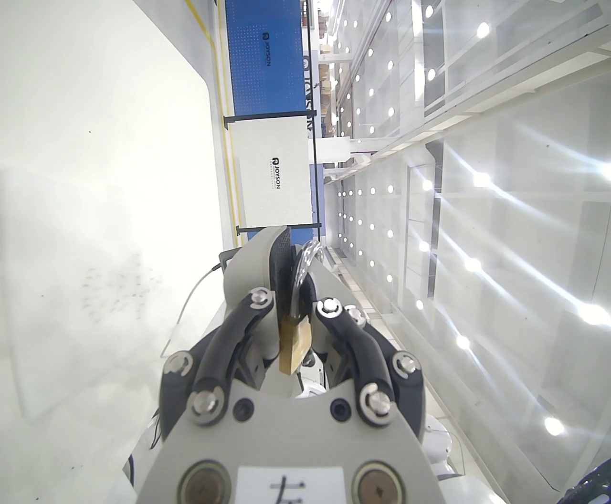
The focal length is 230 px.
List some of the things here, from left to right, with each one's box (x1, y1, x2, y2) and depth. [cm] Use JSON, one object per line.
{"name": "blue partition panel", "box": [226, 0, 305, 116], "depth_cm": 254.4}
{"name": "white partition panel", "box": [230, 116, 313, 227], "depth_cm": 289.1}

